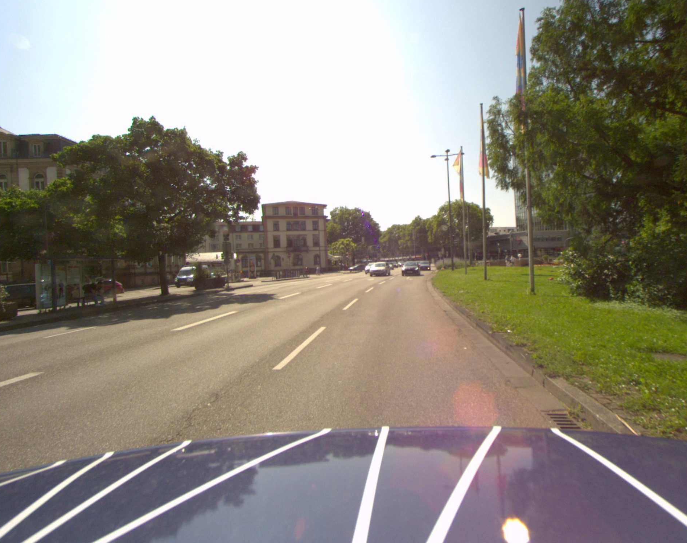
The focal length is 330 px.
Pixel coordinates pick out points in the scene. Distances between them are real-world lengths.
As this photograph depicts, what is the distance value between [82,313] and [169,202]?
6.04m

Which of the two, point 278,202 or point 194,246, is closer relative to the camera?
point 194,246

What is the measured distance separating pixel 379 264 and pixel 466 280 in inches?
650

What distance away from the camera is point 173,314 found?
44.2 ft

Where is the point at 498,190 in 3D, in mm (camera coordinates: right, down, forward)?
(6752, -3493, 13454)

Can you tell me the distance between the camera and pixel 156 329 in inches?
398

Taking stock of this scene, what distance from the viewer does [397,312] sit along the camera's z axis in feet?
35.2

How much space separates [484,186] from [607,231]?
37.6ft

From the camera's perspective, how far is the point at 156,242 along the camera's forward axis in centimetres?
2096

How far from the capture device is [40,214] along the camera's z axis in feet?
109

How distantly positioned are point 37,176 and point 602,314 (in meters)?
56.2

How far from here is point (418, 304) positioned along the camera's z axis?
1223 cm

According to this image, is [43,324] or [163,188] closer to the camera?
[43,324]

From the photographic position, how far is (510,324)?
6.84 metres

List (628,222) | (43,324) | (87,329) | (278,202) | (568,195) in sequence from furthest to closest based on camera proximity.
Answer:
(278,202) → (43,324) → (87,329) → (568,195) → (628,222)

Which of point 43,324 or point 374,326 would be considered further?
point 43,324

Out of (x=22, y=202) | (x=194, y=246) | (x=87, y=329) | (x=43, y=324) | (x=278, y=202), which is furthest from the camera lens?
(x=278, y=202)

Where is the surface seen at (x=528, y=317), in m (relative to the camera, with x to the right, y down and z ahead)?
(4.38, 1.10, 7.29)

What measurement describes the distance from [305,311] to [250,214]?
1356 cm

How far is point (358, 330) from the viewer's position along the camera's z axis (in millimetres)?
8137

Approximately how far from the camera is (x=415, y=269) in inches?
1297

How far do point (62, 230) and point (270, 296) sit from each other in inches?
1277

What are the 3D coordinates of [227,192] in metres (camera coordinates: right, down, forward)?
(-6.77, -4.77, 20.85)
